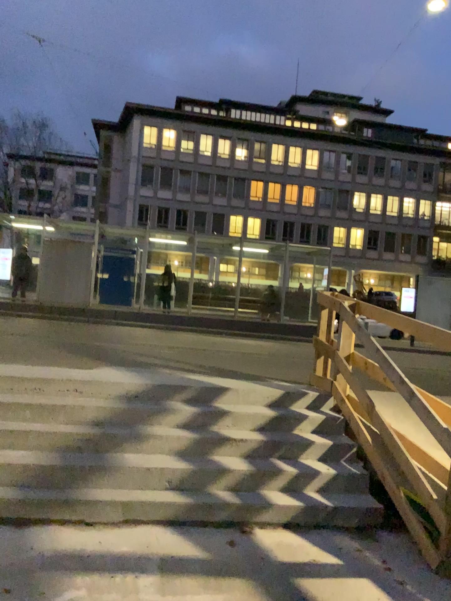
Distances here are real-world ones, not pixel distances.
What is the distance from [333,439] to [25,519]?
263 centimetres

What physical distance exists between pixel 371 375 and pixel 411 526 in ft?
4.34

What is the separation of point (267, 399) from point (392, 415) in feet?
4.04

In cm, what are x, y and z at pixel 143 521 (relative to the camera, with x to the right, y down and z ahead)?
(-57, 161, 351)

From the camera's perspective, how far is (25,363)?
4941 mm

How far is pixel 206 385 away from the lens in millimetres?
4953

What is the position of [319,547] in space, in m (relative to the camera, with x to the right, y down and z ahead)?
(0.65, 1.74, 3.42)

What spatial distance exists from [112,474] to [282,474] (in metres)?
1.37

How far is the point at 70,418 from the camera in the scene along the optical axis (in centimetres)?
431

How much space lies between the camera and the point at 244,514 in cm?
371

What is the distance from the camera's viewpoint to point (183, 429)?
173 inches

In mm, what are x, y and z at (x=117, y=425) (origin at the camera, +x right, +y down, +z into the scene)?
(-928, 1135, 4309)

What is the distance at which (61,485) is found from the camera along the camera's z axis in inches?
144

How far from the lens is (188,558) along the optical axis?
3.16 meters

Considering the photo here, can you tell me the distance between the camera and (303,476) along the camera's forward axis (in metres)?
4.14

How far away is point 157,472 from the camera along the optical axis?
13.0 feet
